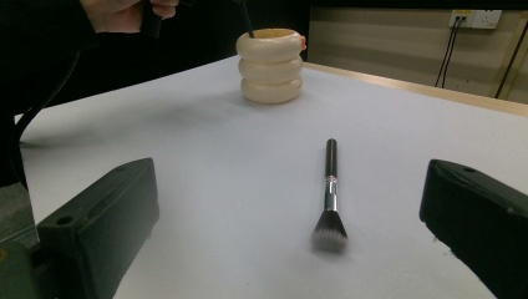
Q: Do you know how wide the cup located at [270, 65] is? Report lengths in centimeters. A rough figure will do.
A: 10 centimeters or so.
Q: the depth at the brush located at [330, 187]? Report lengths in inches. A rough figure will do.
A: It's about 10 inches away.
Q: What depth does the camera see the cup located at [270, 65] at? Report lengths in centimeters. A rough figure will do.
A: Its depth is about 39 centimeters.
